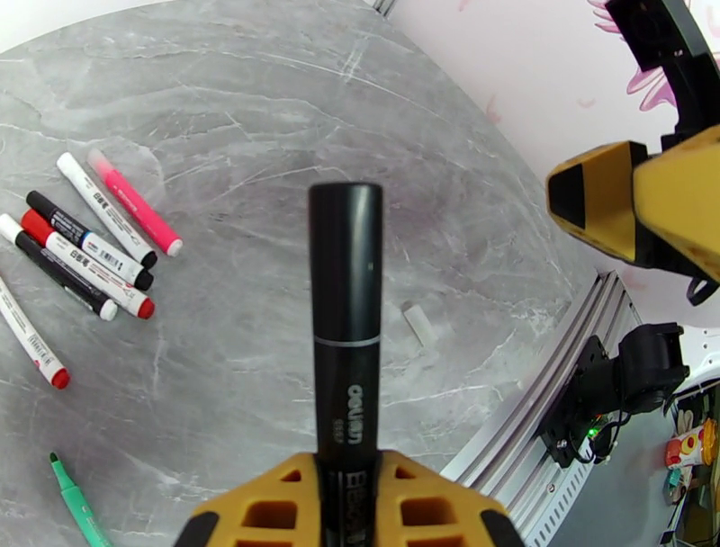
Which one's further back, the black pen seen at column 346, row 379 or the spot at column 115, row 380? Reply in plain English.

In terms of distance to the camera, between the black pen seen at column 346, row 379 and the spot at column 115, row 380 the larger belongs to the spot at column 115, row 380.

